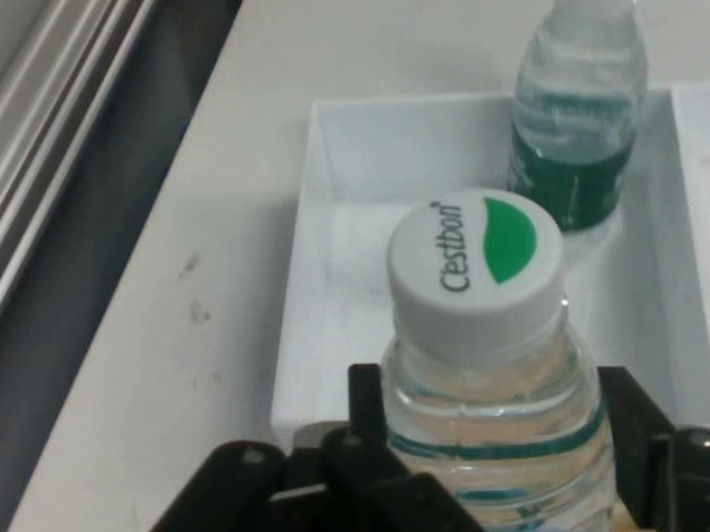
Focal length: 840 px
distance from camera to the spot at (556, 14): 36.5 centimetres
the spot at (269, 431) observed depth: 46.0 centimetres
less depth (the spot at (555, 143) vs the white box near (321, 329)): the spot at (555, 143)
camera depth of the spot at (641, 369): 44.7 centimetres
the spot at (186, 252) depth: 53.2 centimetres
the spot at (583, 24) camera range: 35.3 centimetres
